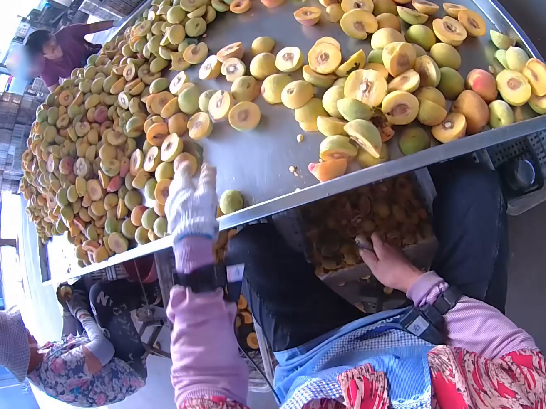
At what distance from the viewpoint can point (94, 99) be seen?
2.265 feet

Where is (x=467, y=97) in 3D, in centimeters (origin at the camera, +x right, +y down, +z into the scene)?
(30.1, -17.3, 28.7)

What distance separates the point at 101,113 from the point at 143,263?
0.57 metres

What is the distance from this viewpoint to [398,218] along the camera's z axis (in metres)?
0.55

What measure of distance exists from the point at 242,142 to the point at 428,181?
1.287ft

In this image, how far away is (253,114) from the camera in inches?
18.25

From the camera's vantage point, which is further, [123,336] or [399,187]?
[123,336]

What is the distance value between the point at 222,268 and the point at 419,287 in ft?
0.92

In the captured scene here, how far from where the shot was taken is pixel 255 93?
0.49 meters

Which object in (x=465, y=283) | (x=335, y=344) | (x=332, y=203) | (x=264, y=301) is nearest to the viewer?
(x=465, y=283)

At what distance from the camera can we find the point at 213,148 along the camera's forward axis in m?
0.54

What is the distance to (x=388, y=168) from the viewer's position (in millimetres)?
328

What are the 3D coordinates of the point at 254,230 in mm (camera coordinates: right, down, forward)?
(-36, 52, 510)

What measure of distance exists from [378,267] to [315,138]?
0.24 metres

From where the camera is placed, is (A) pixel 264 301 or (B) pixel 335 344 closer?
(B) pixel 335 344

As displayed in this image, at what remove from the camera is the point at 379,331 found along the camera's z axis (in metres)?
0.31

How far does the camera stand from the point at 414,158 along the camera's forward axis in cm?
30.9

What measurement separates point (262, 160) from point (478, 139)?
1.228 ft

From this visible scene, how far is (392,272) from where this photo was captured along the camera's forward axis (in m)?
0.34

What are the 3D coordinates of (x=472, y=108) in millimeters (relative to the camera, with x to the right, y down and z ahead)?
(303, -152, 282)

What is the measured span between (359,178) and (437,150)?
0.12 metres

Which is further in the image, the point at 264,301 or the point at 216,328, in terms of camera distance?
the point at 264,301

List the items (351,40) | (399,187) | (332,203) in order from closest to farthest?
(351,40)
(399,187)
(332,203)
